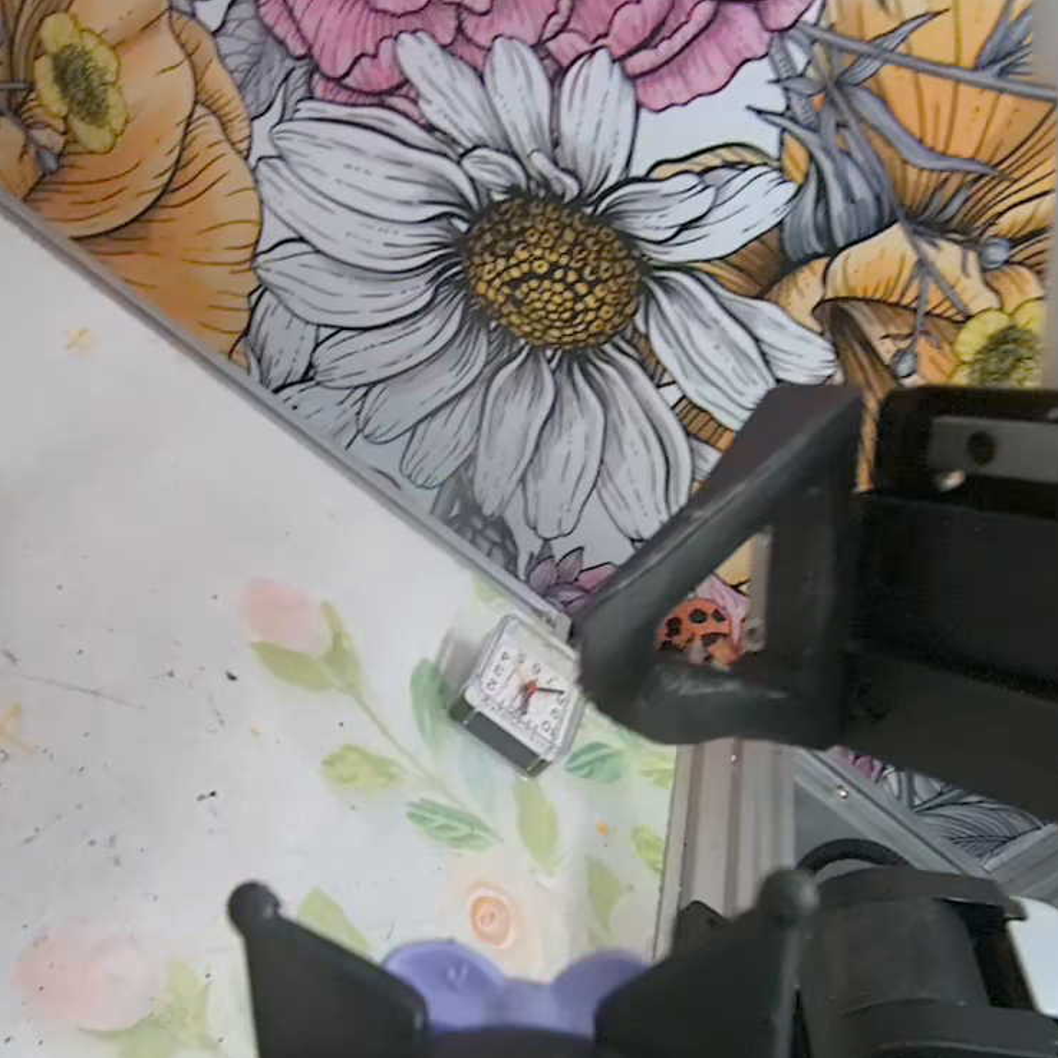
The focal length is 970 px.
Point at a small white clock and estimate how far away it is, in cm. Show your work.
Location: (523, 695)
Edges: (475, 659), (573, 733)
Size in pixels = sqrt((573 - 475)^2 + (733 - 659)^2) = 123 px
Real size ≈ 6.0 cm
Distance from the camera = focal length * real size / size in pixels = 970 * 6.0 / 123 = 47.3 cm
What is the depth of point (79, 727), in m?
0.359
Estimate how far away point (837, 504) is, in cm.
17.8
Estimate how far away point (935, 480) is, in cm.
18.5
